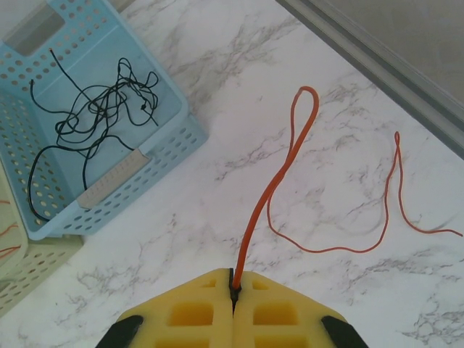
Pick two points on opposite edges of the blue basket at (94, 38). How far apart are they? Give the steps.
Actual size ≈ 20.8 cm
Opposite edges: (6, 171), (149, 53)
Size in pixels = sqrt((149 - 6)^2 + (171 - 53)^2) = 185 px
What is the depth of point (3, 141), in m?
0.342
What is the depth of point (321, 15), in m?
0.355
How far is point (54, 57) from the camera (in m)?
0.423
